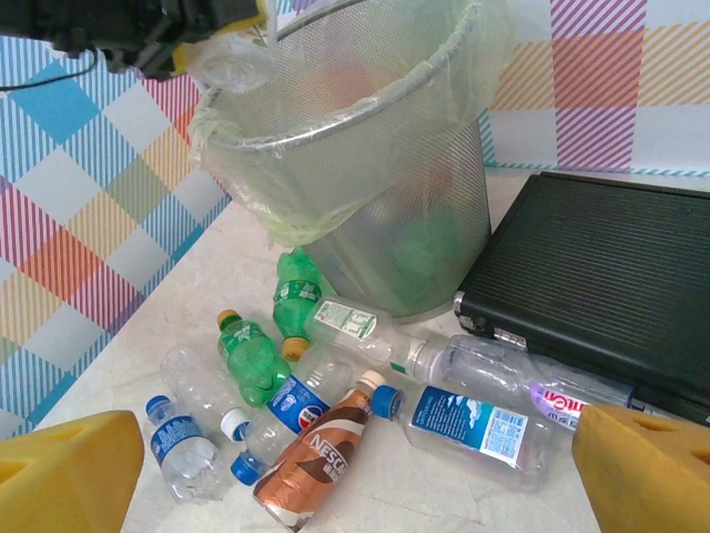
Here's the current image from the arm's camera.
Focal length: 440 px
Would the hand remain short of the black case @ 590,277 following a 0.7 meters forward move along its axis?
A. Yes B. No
B.

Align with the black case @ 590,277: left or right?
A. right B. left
A.

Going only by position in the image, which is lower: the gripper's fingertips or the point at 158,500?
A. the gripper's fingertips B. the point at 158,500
B.

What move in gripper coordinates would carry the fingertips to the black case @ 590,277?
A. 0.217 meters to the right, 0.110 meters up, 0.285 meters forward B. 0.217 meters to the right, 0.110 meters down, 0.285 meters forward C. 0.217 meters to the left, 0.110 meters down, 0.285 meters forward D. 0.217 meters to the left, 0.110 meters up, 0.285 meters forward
B.

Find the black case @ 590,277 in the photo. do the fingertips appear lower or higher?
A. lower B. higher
A.

